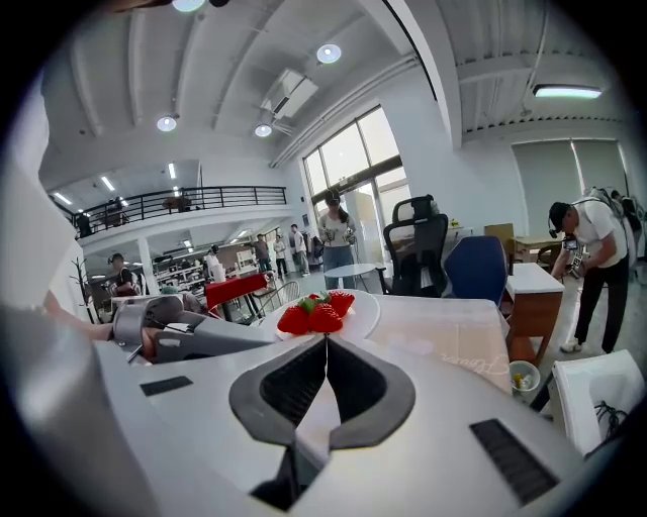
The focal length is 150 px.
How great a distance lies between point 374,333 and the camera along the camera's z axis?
45.1 centimetres

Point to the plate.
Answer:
[365,310]

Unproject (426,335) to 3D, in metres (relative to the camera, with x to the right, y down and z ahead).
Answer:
(0.288, 0.225, 0.367)

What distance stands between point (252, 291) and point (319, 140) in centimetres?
529.9

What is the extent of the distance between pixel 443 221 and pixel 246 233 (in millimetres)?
6316

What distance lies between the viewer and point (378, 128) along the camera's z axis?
3399mm

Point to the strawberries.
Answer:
(314, 314)

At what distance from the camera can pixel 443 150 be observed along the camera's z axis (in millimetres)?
2320

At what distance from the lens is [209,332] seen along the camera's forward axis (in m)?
0.091

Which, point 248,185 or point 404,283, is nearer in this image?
point 404,283

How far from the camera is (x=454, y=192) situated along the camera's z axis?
95.41 inches

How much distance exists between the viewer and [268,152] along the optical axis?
17.523 ft

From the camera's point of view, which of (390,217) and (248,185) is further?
(248,185)

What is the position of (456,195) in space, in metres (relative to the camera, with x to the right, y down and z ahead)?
(2.636, -1.279, 2.413)

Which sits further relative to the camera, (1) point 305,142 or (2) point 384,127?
(1) point 305,142

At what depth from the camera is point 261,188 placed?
5.202 meters

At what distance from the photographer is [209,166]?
160.26 inches

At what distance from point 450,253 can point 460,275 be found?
0.169m

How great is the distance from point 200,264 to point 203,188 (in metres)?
2.548
